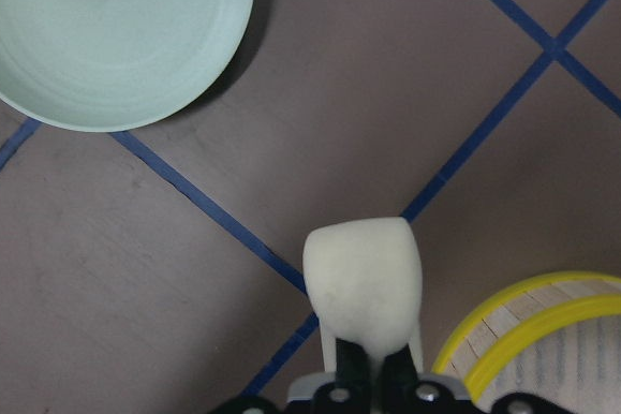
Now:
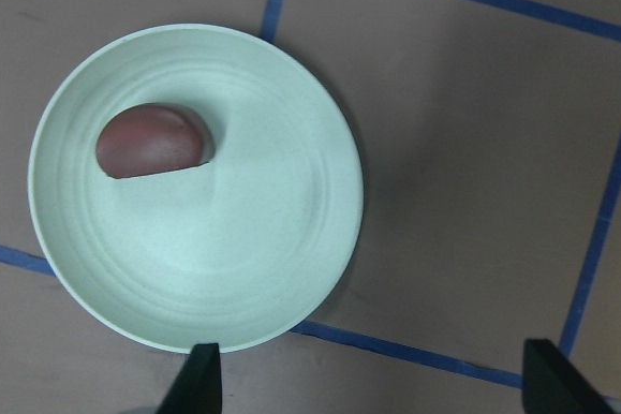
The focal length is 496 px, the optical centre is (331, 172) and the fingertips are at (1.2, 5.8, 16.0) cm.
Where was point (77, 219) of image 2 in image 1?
out of view
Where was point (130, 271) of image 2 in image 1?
[10, 26]
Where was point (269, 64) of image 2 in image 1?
out of view
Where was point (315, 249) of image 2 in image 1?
[179, 81]
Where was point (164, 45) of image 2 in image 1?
out of view
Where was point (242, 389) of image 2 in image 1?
[57, 178]
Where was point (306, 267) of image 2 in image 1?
[163, 93]
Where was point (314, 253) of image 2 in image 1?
[176, 84]
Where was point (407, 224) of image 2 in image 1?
[271, 100]
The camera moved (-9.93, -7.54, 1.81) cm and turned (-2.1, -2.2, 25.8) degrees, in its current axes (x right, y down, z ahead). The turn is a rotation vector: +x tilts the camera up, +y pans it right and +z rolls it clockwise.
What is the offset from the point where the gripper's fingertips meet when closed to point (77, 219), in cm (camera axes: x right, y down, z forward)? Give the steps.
Same point in image 1: out of view, so can't triangulate
Estimated depth ≈ 31.3 cm
Right of the camera = (x - centre x) · depth / focal length = (77 - 331) · 31.3 / 496 = -16.0 cm
Down from the camera = (y - centre y) · depth / focal length = (219 - 172) · 31.3 / 496 = 3.0 cm
From the fingertips = (right, down, depth) - fingertips = (-16.0, 3.0, 31.3) - (1.2, 5.8, 16.0) = (-17.2, -2.8, 15.3) cm
Would the fingertips close on that exact spot? no
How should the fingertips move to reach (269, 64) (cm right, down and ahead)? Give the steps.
Same point in image 1: out of view, so can't triangulate
Estimated depth ≈ 30.0 cm
Right of the camera = (x - centre x) · depth / focal length = (269 - 331) · 30.0 / 496 = -3.8 cm
Down from the camera = (y - centre y) · depth / focal length = (64 - 172) · 30.0 / 496 = -6.5 cm
From the fingertips = (right, down, depth) - fingertips = (-3.8, -6.5, 30.0) - (1.2, 5.8, 16.0) = (-5.0, -12.3, 14.0) cm
Would the fingertips close on that exact spot? no
